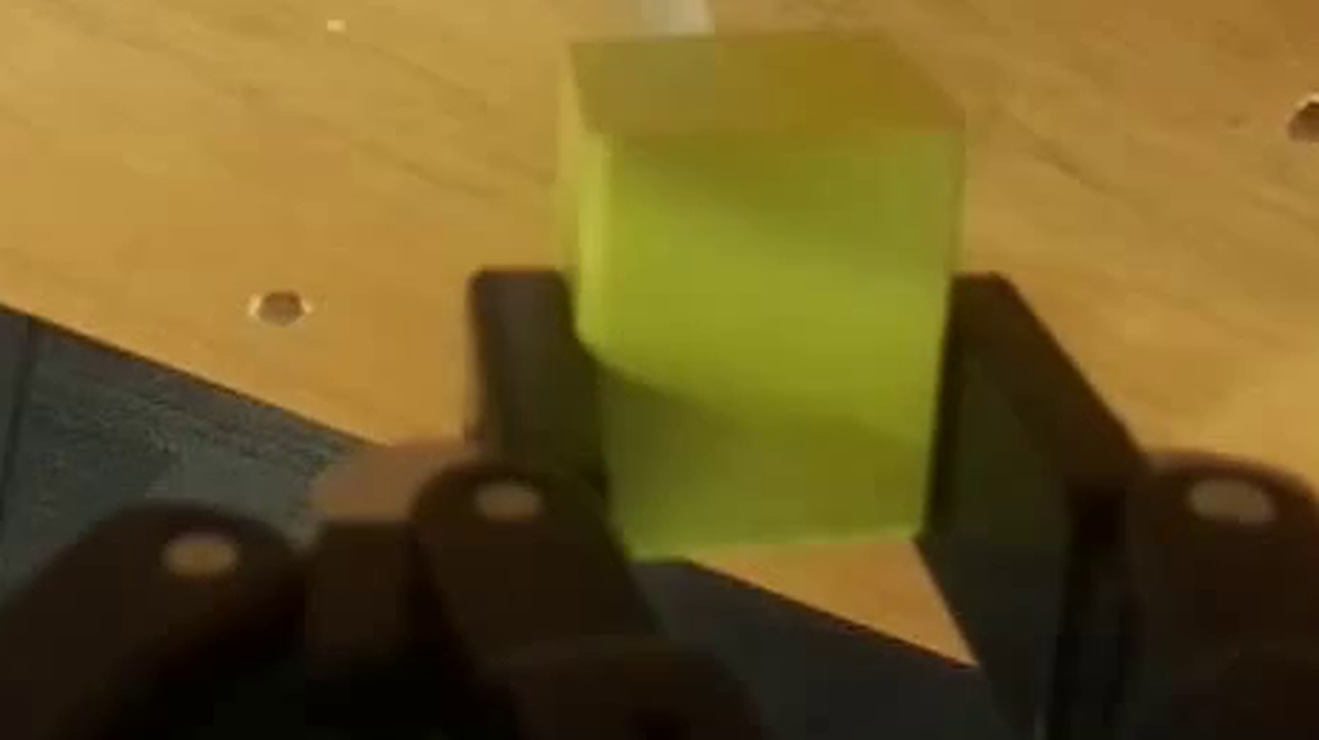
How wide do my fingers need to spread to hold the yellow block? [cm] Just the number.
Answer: 2.8
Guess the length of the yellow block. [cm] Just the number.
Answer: 4.0
